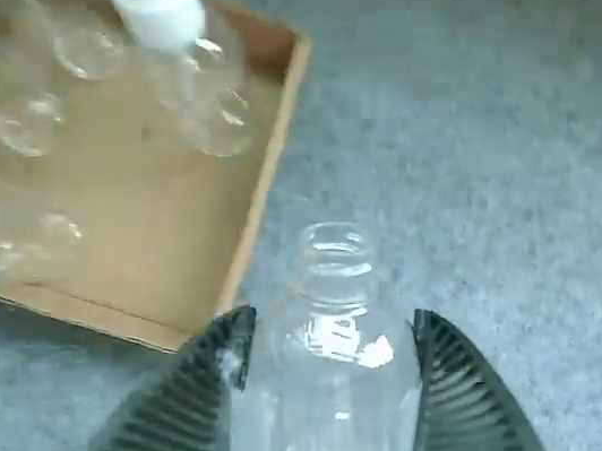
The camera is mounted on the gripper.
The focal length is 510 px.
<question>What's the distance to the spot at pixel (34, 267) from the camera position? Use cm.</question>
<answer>roughly 26 cm</answer>
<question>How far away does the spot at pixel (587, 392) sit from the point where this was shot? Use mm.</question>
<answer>roughly 268 mm</answer>
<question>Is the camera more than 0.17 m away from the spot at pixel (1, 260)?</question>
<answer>yes</answer>
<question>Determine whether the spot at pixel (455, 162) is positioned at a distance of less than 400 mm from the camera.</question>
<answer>yes</answer>
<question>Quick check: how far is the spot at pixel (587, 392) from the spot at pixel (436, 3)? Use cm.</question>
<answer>roughly 23 cm</answer>
